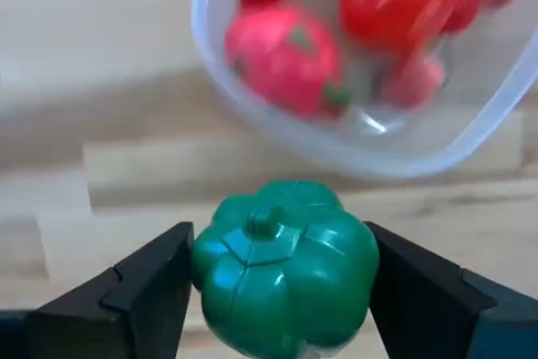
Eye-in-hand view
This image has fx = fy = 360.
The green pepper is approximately 4.3 cm in width.
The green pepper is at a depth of 8.0 cm.
